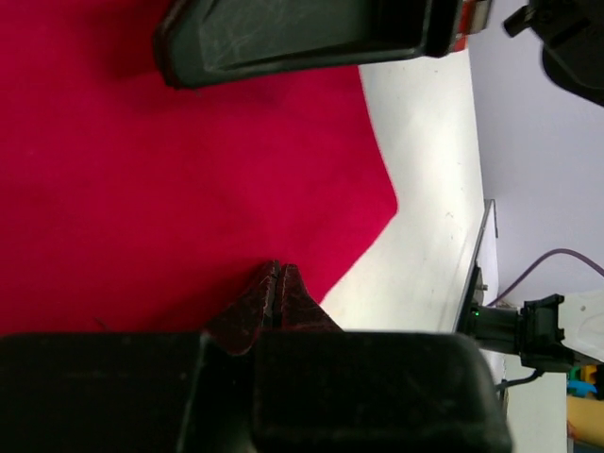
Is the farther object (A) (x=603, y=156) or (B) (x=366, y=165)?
(A) (x=603, y=156)

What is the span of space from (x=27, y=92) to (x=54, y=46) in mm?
14

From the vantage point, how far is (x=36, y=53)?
8.7 cm

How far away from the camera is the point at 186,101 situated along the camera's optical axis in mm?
120

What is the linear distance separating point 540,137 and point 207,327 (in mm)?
699

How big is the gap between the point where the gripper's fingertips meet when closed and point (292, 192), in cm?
3.9

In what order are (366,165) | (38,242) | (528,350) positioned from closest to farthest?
(38,242)
(366,165)
(528,350)

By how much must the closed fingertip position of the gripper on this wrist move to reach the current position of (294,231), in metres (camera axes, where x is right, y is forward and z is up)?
(0.005, 0.019, 0.016)

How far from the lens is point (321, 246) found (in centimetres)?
18.4

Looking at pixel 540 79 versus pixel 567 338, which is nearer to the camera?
pixel 567 338

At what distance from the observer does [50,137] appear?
0.090m

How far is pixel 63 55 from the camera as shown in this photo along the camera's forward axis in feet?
0.300

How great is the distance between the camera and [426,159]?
36.7cm

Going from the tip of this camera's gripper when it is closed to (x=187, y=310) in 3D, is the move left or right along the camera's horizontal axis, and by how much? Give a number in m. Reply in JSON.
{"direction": "left", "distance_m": 0.030}

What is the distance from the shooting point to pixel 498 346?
0.503 m

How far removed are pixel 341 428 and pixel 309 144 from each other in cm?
15.9

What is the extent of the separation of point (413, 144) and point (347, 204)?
6.42 inches

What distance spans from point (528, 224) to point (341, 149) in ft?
2.191

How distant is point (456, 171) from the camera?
473mm

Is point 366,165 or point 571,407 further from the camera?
point 571,407

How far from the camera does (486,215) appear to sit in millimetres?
672

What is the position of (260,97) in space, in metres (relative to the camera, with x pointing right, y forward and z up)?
(-0.014, 0.150, 0.054)

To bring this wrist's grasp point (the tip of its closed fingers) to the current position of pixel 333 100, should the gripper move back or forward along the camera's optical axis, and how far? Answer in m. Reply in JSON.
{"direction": "forward", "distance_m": 0.042}

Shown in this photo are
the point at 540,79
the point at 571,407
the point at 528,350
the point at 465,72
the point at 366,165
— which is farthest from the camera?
the point at 571,407

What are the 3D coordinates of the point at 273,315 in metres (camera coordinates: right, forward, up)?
(-0.006, 0.099, -0.023)

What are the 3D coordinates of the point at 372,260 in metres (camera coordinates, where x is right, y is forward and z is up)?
(0.055, 0.263, -0.021)

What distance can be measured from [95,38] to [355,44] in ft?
0.244
